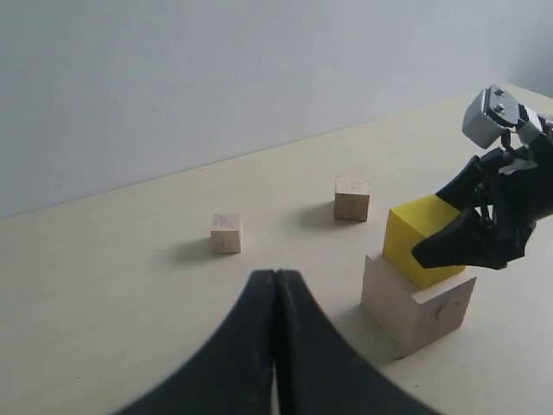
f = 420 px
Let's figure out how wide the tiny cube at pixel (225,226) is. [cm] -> 4.1
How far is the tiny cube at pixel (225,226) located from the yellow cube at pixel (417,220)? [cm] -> 26.5
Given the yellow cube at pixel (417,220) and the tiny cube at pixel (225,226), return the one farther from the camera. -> tiny cube
